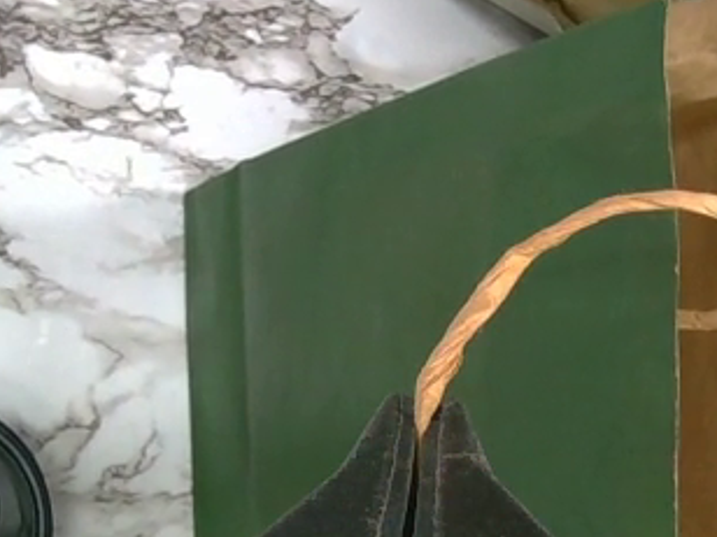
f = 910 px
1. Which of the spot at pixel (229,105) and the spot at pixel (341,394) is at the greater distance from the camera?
The spot at pixel (229,105)
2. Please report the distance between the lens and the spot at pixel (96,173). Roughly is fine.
396 mm
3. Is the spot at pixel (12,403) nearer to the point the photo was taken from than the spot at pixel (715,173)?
No
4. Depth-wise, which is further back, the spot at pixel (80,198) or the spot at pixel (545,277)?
The spot at pixel (80,198)
